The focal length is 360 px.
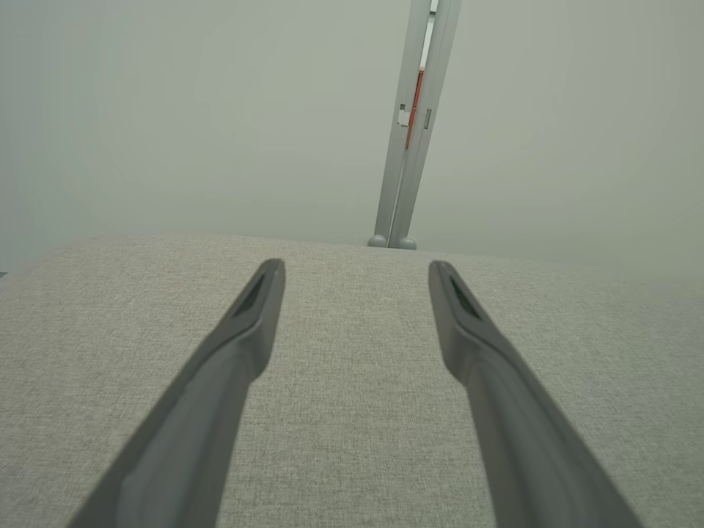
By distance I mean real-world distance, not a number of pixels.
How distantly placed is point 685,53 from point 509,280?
0.602m

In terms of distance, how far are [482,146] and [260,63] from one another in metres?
0.426

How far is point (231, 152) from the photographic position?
65.7cm

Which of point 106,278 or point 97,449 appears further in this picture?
point 106,278

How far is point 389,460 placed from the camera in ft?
0.683

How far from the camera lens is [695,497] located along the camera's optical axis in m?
0.209

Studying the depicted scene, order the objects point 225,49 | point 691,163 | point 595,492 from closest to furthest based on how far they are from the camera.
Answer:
point 595,492 → point 225,49 → point 691,163

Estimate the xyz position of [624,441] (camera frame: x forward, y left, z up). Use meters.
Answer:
(0.236, -0.180, -0.118)

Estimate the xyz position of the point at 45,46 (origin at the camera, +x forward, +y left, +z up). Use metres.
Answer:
(0.550, 0.511, 0.363)

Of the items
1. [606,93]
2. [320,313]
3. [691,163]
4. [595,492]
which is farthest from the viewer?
[691,163]

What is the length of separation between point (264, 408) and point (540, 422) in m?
0.196

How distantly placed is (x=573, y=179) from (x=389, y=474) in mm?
724

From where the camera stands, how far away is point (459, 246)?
0.782 meters

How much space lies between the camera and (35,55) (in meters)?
0.555

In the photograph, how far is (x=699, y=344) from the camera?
341 mm

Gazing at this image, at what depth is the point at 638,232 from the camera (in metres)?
0.785

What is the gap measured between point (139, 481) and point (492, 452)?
0.193ft

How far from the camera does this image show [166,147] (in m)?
0.647

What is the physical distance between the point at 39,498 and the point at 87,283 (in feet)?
0.647

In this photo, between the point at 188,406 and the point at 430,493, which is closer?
the point at 188,406

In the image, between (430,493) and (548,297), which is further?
(548,297)

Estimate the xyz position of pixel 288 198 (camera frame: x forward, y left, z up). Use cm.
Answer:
(70.8, 12.7, 13.2)

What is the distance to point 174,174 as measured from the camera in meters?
0.671
